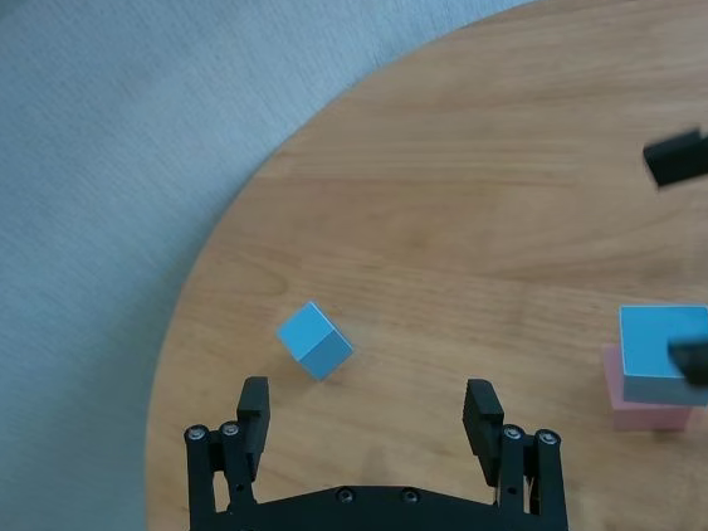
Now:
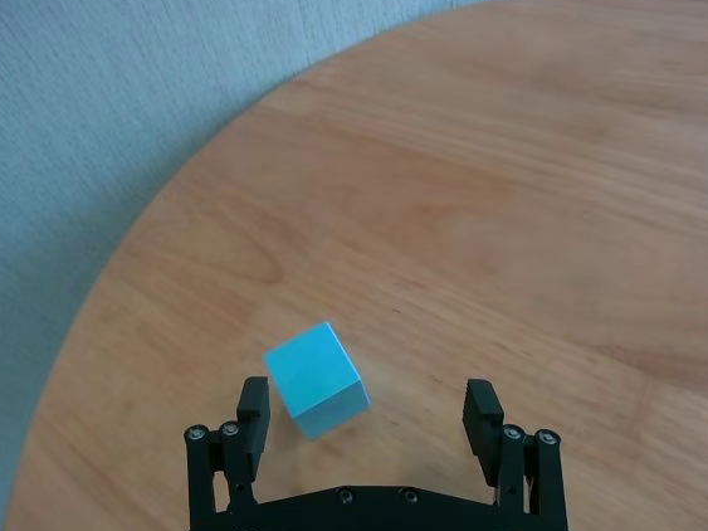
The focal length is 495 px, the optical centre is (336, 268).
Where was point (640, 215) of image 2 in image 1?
[517, 180]
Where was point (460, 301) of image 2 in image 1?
[403, 270]
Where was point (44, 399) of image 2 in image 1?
[152, 403]
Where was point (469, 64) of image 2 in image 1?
[393, 107]
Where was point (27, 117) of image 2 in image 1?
[103, 228]
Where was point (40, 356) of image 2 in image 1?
[144, 405]
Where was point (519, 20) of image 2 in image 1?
[425, 64]
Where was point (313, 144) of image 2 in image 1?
[295, 194]
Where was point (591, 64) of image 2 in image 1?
[477, 83]
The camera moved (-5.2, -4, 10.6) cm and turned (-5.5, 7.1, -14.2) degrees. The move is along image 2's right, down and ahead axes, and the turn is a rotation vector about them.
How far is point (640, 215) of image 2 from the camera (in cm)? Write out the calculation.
Match in image 1: (517, 180)
Lens distortion: small
With the camera's turn undone = (517, 180) rotated by (5.5, -7.1, 14.2) degrees = (474, 174)
Shift in x = 474 - 640 = -166 px
Pixels from centre = 474 - 336 = 138 px
Depth = (focal length * move right - pixels from centre * move ahead) / shift = (495 * (-5.2) - 138 * 10.6) / (-166) = (-2574 - 1462.8) / (-166) = -4036.8 / (-166) = 24.3 cm
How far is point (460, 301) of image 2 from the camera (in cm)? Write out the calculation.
Match in image 1: (403, 270)
Lens distortion: small
With the camera's turn undone = (403, 270) rotated by (5.5, -7.1, 14.2) degrees = (345, 232)
Shift in x = 345 - 460 = -115 px
Pixels from centre = 345 - 336 = 9 px
Depth = (focal length * move right - pixels from centre * move ahead) / shift = (495 * (-5.2) - 9 * 10.6) / (-115) = (-2574 - 95.4) / (-115) = -2669.4 / (-115) = 23.2 cm
